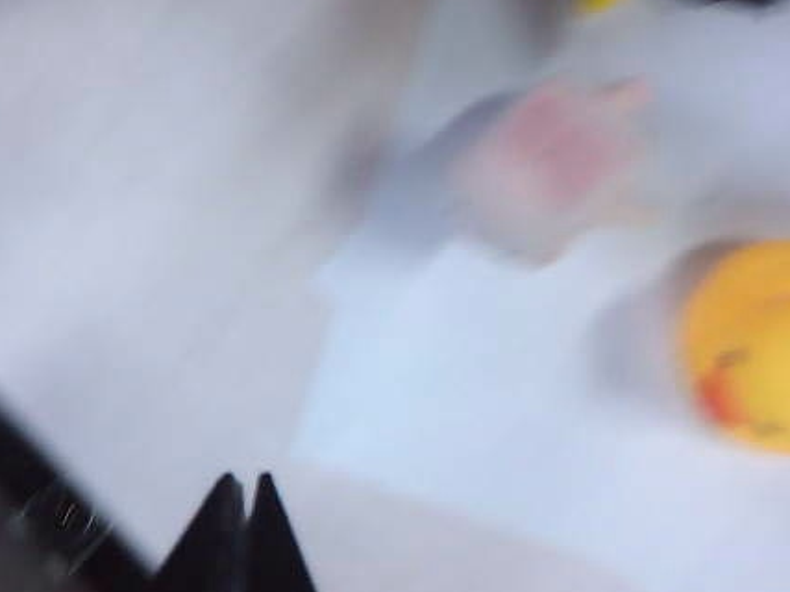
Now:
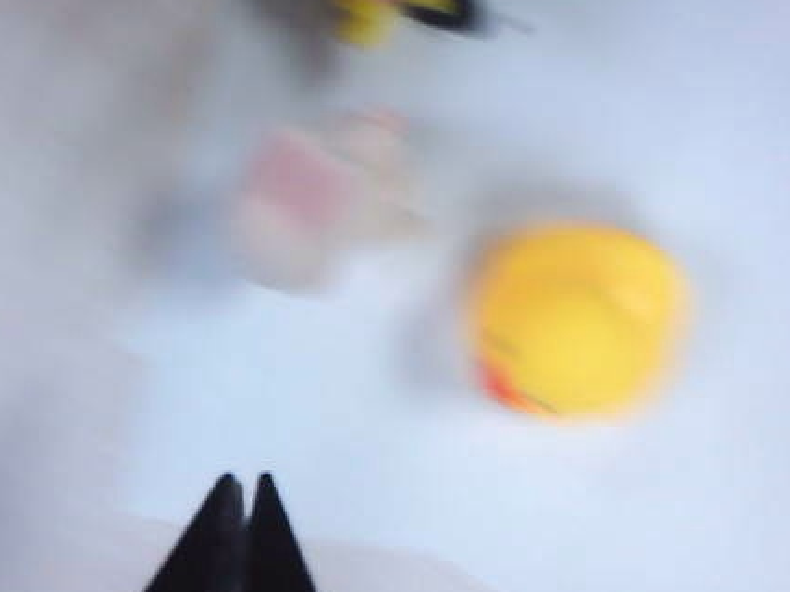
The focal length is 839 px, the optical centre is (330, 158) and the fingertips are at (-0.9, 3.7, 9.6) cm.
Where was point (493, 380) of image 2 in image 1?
[706, 395]
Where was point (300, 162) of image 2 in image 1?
[551, 123]
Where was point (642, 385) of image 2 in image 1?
out of view
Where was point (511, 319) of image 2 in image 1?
[739, 333]
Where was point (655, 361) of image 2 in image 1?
out of view
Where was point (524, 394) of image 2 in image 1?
[748, 416]
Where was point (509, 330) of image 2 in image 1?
[736, 345]
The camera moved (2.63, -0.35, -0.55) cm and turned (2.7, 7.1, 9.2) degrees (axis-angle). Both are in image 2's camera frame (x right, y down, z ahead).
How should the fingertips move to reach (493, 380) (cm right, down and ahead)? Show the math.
Same point in image 1: (706, 395)
Lens distortion: small
With the camera's turn undone = (706, 395) rotated by (-2.7, -7.1, -9.2) degrees = (626, 372)
Parallax in x = 626 - 493 = 133 px
Pixels from centre = 626 - 330 = 296 px
Depth = (focal length * move right - pixels from centre * move ahead) / parallax = (839 * 2.63 - 296 * (-0.55)) / 133 = (2206.57 - (-162.8)) / 133 = 2369.37 / 133 = 17.8 cm
Right of the camera = (x - centre x) * depth / focal length = (493 - 330) * 17.8 / 839 = 3.5 cm
Down from the camera = (y - centre y) * depth / focal length = (380 - 158) * 17.8 / 839 = 4.7 cm
Offset = (right, down, depth) - fingertips = (3.5, 4.7, 17.8) - (-0.9, 3.7, 9.6) = (4.4, 1.0, 8.2) cm
Would closing now pinch that exact spot? no
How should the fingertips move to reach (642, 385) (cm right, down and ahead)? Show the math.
Same point in image 1: out of view, so can't triangulate
Depth by eye: about 17.7 cm
Right of the camera = (x - centre x) * depth / focal length = (642 - 330) * 17.7 / 839 = 6.6 cm
Down from the camera = (y - centre y) * depth / focal length = (385 - 158) * 17.7 / 839 = 4.8 cm
Offset = (right, down, depth) - fingertips = (6.6, 4.8, 17.7) - (-0.9, 3.7, 9.6) = (7.5, 1.1, 8.1) cm
Would closing now pinch that exact spot? no
